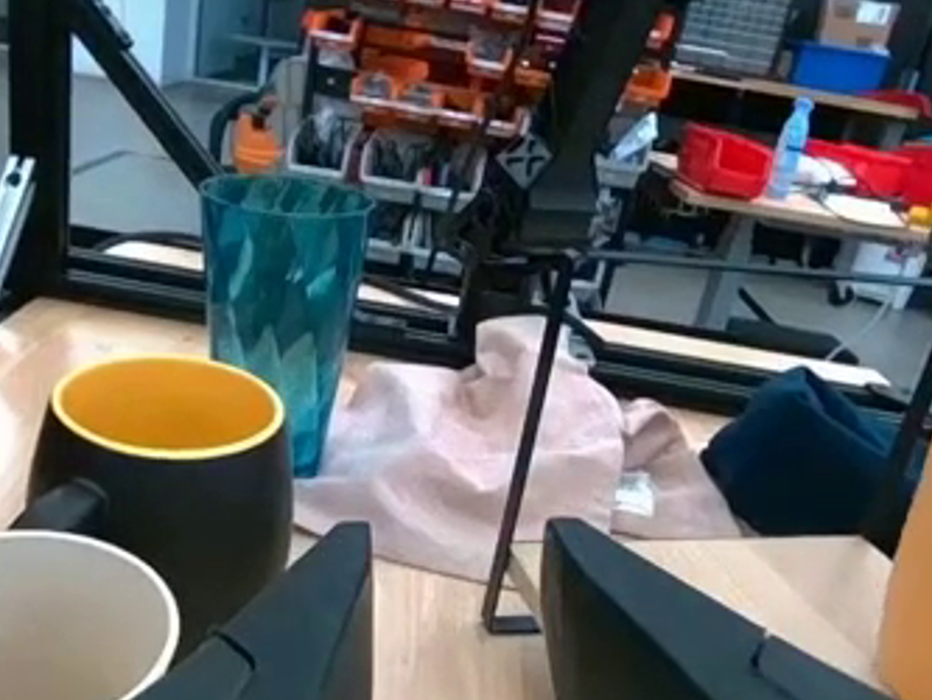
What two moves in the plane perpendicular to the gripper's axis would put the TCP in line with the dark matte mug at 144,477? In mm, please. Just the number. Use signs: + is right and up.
-86, -74
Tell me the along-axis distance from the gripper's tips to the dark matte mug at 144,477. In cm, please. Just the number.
18.0
